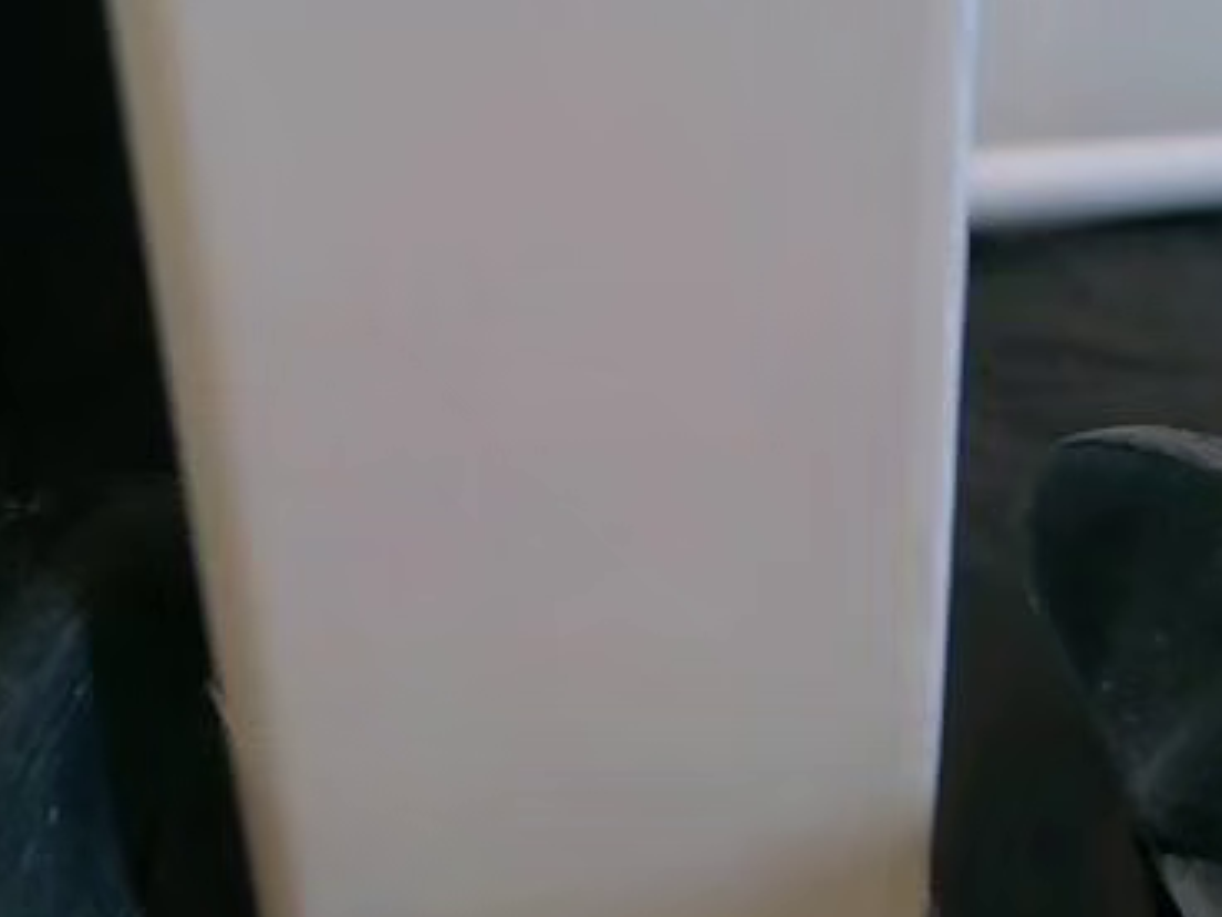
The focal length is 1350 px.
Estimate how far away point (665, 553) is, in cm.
6.8
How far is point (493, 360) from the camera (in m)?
0.066
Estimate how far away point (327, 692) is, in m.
0.069
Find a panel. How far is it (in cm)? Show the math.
Pixel: (552, 274)
Edge pixels: (174, 402), (954, 402)
Apparent span = 954 - 174 = 780 px
True span: about 3.9 cm
Depth = focal length * true span / apparent span = 1350 * 3.9 / 780 = 6.8 cm
